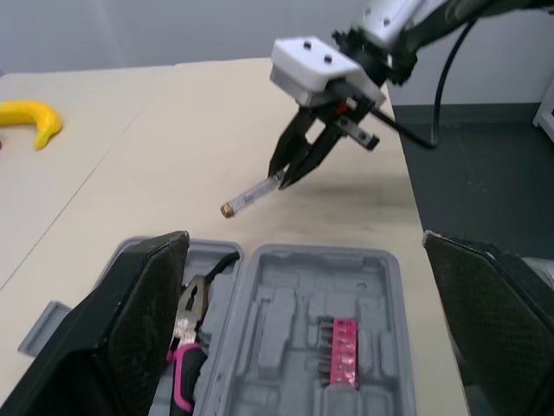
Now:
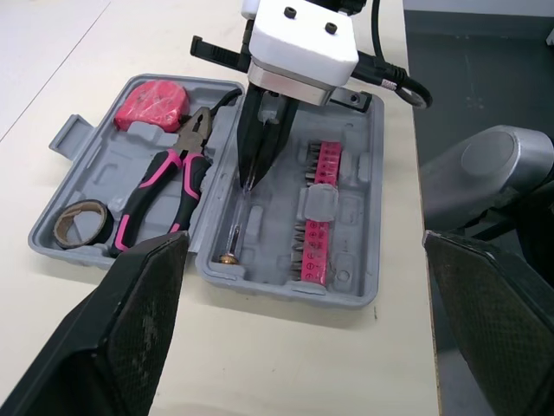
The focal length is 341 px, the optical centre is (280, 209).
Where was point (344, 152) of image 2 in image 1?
[361, 331]
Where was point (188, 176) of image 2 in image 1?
[179, 379]
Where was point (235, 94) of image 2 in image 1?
[233, 259]
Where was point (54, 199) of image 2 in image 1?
out of view
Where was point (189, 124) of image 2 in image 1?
[181, 300]
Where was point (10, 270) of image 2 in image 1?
out of view
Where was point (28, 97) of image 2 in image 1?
[14, 264]
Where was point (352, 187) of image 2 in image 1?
[377, 381]
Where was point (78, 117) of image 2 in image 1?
[57, 304]
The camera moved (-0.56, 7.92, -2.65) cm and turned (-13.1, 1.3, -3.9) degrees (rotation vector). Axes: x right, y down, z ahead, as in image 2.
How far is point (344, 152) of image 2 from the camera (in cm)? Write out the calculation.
In image 1: (361, 331)
Lens distortion: small
With the camera's turn undone = (361, 331) rotated by (13.1, -1.3, 3.9) degrees = (343, 253)
Parallax in y = 253 - 152 = 101 px
Pixels from centre = 253 - 209 = 44 px
Depth = (focal length · move down - pixels from centre · move ahead) / parallax = (341 · 7.92 - 44 · (-2.65)) / 101 = (2700.72 - (-116.6)) / 101 = 2817.32 / 101 = 27.9 cm
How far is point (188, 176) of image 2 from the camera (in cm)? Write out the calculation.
In image 1: (179, 379)
Lens distortion: small
With the camera's turn undone = (179, 379) rotated by (13.1, -1.3, 3.9) degrees = (171, 284)
Parallax in y = 284 - 176 = 108 px
Pixels from centre = 284 - 209 = 75 px
Depth = (focal length · move down - pixels from centre · move ahead) / parallax = (341 · 7.92 - 75 · (-2.65)) / 108 = (2700.72 - (-198.75)) / 108 = 2899.47 / 108 = 26.8 cm
